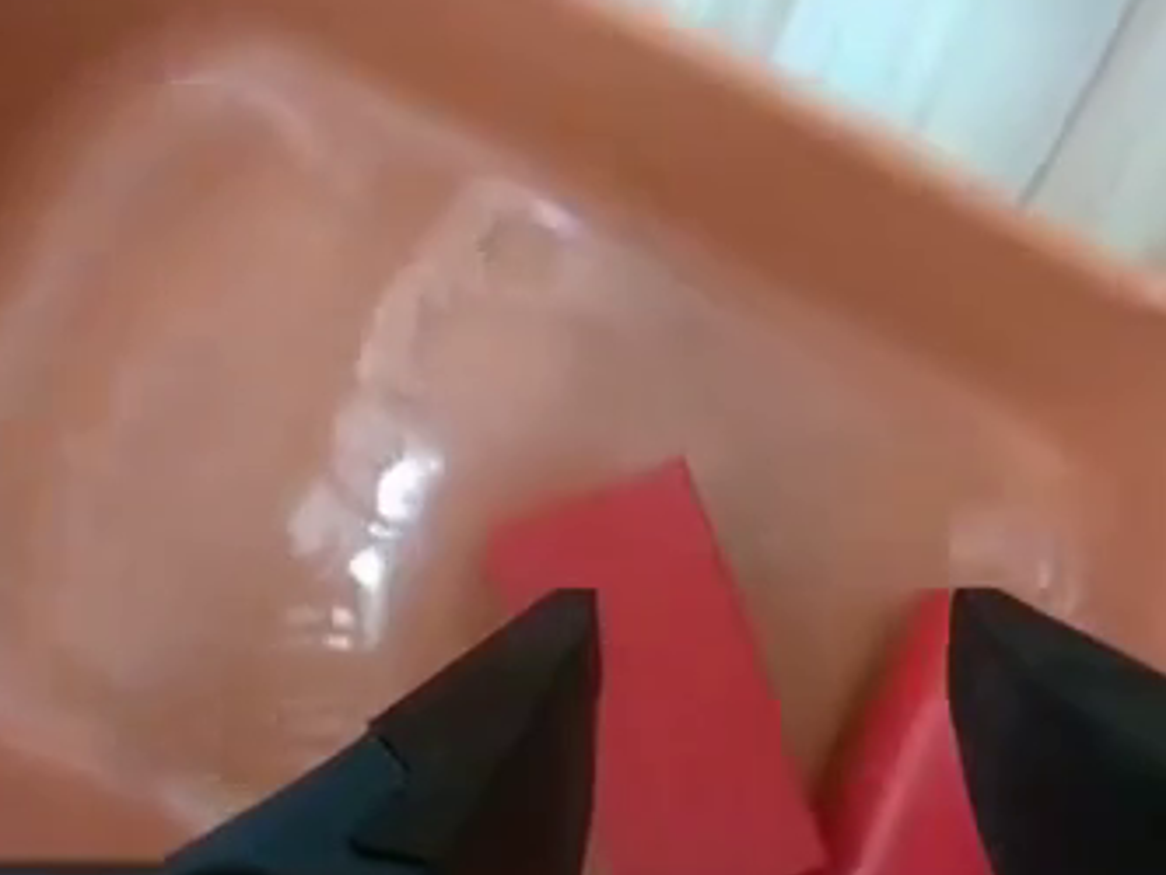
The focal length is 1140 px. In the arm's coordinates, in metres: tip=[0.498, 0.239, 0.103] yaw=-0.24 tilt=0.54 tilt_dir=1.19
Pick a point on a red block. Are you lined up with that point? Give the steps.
Red block: at (705, 824)
Going straight down, the gripper lands at: (724, 646)
Offset right in the image ≈ -0.002 m
Offset up in the image ≈ -0.024 m
Image right, in the arm's axes = (cos(yaw), sin(yaw)) = (cos(-0.24), sin(-0.24)) = (0.971, -0.238)
Image up, in the arm's axes = (-sin(yaw), cos(yaw)) = (0.238, 0.971)
Move = offset right · image right + offset up · image up = -0.002 · (0.971, -0.238) + (-0.024) · (0.238, 0.971) = (-0.008, -0.023) m
Goal = tip + move = (0.498, 0.239) + (-0.008, -0.023) = (0.490, 0.216) m
Length of the move = √((-0.008)² + (-0.023)²) = 0.024 m
Lined up (within 0.02 m)? 0.024 ≥ 0.02, so no
